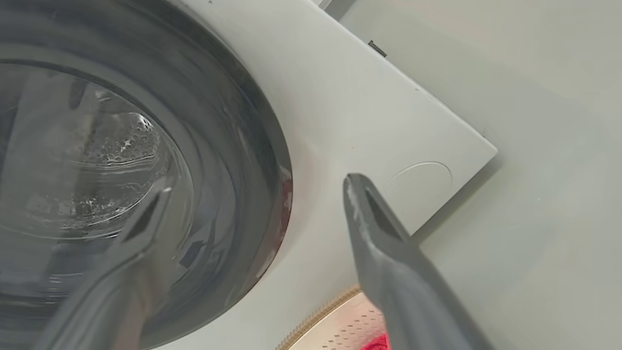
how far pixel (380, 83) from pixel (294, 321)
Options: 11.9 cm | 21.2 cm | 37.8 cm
37.8 cm
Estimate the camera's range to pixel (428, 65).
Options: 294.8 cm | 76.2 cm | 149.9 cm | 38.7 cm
76.2 cm
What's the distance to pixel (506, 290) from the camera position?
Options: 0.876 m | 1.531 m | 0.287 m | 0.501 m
0.501 m
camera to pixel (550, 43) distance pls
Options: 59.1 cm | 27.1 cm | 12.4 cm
59.1 cm
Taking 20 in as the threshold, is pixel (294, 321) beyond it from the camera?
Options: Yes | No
Yes
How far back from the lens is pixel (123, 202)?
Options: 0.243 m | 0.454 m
0.454 m
